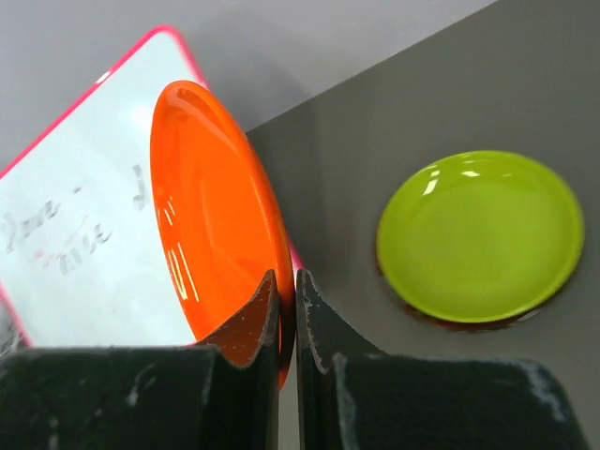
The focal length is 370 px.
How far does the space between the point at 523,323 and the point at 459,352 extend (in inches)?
2.00

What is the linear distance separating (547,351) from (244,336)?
26.0 cm

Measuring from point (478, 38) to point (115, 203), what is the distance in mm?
442

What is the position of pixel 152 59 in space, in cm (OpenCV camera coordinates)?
(-14.4, -16.4, 35.5)

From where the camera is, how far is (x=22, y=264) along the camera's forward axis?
1.541ft

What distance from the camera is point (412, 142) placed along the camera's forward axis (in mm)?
394

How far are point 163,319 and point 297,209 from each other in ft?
0.645

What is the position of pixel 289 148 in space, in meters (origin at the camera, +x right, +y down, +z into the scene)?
(-0.014, -0.108, 0.499)

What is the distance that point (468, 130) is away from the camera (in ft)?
1.189

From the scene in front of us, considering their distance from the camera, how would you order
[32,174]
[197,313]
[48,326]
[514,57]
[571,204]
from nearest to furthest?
[197,313] → [571,204] → [514,57] → [32,174] → [48,326]

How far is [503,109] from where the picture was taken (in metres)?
0.351

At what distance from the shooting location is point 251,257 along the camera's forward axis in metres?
0.175

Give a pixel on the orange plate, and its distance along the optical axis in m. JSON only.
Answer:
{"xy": [211, 211], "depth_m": 0.199}

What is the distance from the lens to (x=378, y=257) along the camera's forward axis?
0.328 metres

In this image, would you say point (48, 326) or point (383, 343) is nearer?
point (383, 343)

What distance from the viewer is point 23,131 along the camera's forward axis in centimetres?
54.6

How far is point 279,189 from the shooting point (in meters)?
0.474

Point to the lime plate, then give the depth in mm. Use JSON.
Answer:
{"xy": [478, 234], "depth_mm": 303}

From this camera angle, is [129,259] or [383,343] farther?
[129,259]
